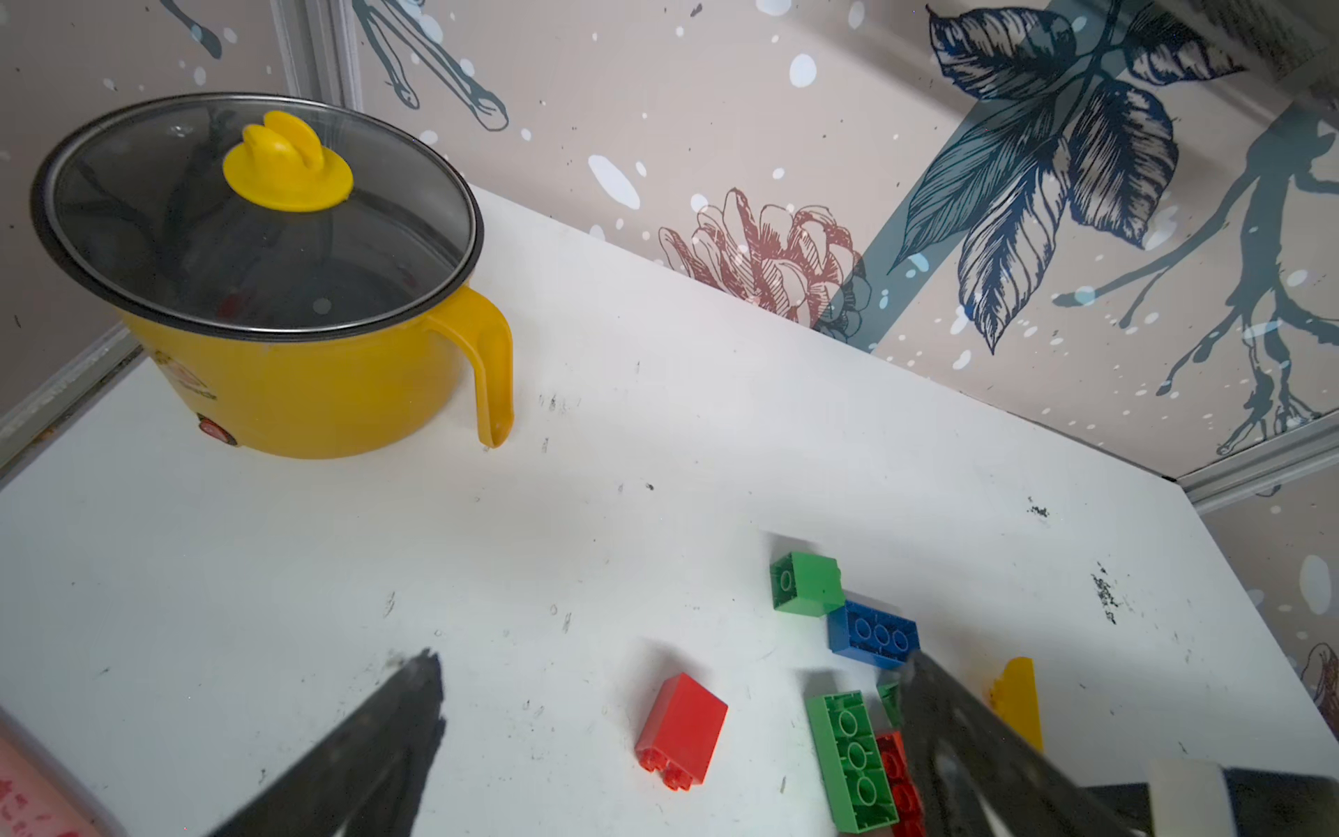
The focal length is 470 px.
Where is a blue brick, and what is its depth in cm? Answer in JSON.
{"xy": [876, 637], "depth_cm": 33.5}
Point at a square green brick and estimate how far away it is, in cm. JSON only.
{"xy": [806, 577], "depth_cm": 32.9}
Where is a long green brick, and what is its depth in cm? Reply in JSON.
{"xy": [862, 806], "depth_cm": 27.9}
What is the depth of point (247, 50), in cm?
35.7
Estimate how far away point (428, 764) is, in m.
0.09
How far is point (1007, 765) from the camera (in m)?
0.07
